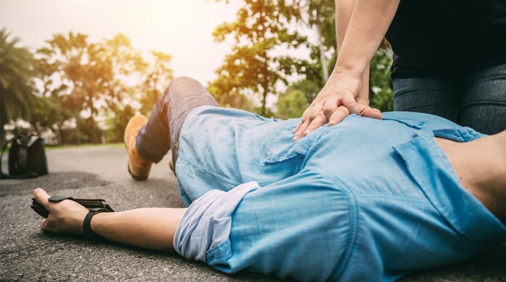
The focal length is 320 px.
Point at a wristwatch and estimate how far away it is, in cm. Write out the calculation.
Position in the image: (88, 221)
Edges: (89, 237), (96, 207)
Span in the image = sqrt((96 - 89)^2 + (237 - 207)^2) = 31 px
Physical span: about 6.5 cm
Distance from the camera = focal length * physical span / span in the image = 320 * 6.5 / 31 = 67.1 cm
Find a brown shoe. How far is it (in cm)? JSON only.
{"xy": [134, 155], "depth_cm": 128.1}
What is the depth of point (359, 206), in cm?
43.1
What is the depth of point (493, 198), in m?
0.46
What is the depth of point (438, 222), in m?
0.45
